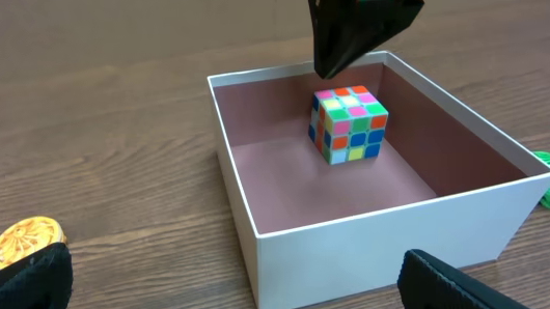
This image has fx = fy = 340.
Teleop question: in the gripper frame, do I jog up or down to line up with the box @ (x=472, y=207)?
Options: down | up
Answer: down
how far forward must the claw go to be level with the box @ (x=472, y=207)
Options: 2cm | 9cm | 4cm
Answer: 9cm
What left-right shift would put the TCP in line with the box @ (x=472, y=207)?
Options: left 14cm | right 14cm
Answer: right 14cm
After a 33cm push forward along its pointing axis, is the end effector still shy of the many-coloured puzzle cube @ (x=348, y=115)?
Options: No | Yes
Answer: No
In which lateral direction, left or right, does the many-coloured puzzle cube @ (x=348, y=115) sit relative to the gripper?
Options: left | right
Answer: right
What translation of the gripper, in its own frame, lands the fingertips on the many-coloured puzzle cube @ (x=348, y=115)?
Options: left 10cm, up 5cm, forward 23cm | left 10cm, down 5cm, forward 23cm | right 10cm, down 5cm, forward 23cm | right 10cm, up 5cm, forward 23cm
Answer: right 10cm, down 5cm, forward 23cm
